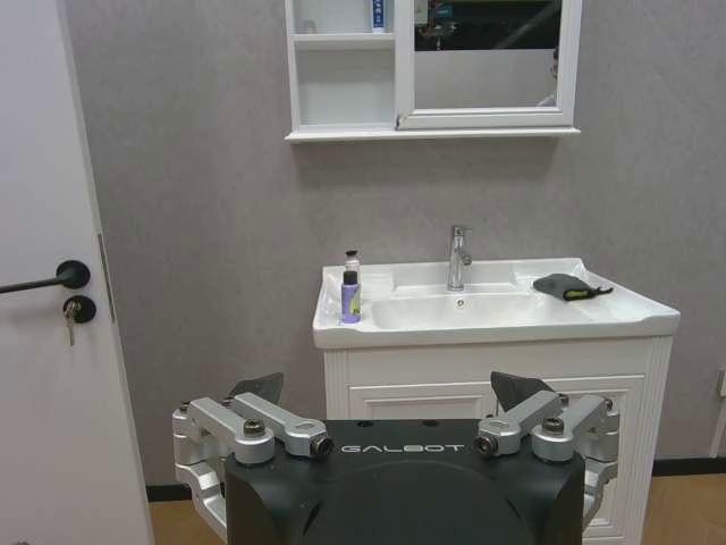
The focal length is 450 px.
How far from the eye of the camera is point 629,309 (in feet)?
3.584

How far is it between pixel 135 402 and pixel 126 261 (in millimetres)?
447

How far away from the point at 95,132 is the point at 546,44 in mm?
1264

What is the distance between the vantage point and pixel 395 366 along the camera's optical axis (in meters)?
0.973

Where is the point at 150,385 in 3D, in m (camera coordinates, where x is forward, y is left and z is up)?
(1.446, 0.697, -0.348)

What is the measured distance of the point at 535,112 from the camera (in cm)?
120.0

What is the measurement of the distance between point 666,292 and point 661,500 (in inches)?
28.00

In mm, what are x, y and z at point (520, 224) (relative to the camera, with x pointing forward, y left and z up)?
(1384, -481, 168)

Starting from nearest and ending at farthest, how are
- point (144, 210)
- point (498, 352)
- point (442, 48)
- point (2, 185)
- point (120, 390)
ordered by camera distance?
point (2, 185), point (120, 390), point (498, 352), point (442, 48), point (144, 210)

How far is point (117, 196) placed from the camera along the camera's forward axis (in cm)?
131.0

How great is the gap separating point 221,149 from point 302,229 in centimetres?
32.6

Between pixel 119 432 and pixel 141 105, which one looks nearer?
pixel 119 432

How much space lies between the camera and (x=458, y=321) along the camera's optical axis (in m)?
1.283

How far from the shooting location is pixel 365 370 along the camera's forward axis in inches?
38.31

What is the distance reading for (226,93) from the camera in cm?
125.4

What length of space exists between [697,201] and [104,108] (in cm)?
180.0

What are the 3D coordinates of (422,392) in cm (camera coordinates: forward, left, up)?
(99.1, -12.8, -25.2)

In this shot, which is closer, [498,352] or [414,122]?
[498,352]

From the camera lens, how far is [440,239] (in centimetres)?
138.3

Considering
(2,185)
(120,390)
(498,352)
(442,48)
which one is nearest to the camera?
(2,185)

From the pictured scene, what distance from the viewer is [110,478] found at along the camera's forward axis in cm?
78.5

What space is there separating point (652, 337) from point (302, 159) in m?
1.003
